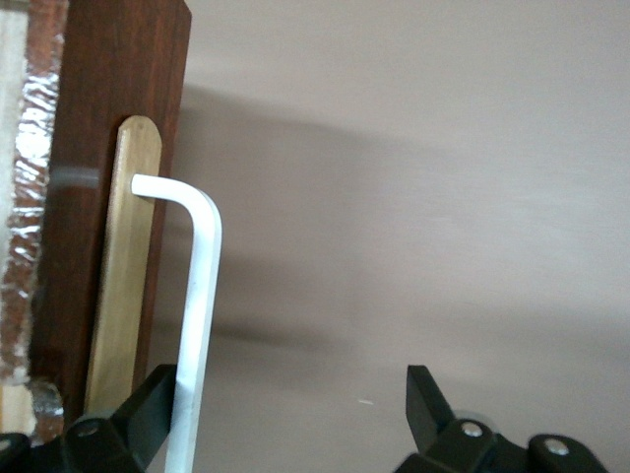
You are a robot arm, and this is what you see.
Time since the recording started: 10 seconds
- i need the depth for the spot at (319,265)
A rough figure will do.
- roughly 281 mm
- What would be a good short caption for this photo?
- A black gripper near a white handle on a dark brown panel.
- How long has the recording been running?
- 10 seconds
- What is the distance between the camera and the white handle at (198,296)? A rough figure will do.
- roughly 133 mm
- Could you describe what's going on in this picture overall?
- A white bent handle is mounted on a light wooden strip attached to a dark brown panel on the left. Two black gripper fingers reach in from the bottom edge, one of them close to the handle. The rest of the view is a plain, pale surface with soft shadows.
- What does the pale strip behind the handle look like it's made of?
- Light-coloured wood
